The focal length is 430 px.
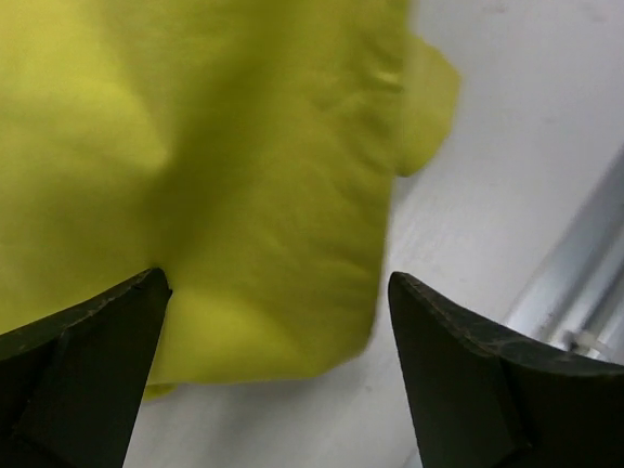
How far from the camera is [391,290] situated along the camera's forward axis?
15.2cm

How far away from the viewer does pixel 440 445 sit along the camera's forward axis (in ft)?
0.331

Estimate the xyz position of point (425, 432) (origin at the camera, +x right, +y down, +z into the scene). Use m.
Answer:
(0.030, 0.052, 0.112)

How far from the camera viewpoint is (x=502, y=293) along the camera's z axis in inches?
8.65

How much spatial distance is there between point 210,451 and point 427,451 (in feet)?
0.413

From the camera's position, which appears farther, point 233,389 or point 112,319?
point 233,389

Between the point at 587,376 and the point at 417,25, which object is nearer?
the point at 587,376

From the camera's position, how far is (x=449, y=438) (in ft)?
0.312

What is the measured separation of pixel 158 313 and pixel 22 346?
65mm

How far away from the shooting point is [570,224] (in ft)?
0.744

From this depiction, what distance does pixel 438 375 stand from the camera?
102mm

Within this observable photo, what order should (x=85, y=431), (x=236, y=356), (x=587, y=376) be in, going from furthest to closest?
1. (x=236, y=356)
2. (x=85, y=431)
3. (x=587, y=376)

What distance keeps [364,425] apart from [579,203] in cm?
16.0

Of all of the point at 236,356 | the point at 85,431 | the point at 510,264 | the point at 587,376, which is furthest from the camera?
the point at 510,264

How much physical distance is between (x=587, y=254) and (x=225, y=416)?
20.1 centimetres

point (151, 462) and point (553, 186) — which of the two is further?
point (553, 186)

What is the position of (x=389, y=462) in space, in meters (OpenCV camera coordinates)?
(0.037, 0.110, 0.207)

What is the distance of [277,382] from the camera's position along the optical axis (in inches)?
8.02

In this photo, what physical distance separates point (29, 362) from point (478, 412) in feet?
0.270

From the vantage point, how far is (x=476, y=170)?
22.4cm

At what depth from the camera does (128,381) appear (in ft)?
0.383

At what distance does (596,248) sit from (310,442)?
177mm

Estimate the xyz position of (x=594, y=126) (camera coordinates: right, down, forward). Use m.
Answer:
(0.151, -0.058, 0.233)
